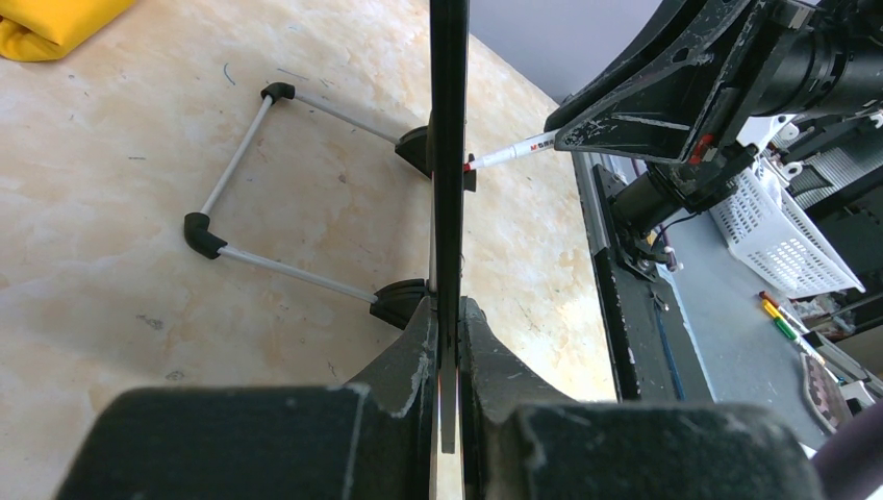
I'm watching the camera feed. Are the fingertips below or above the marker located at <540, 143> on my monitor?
below
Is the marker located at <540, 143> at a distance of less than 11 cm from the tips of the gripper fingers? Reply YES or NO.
NO
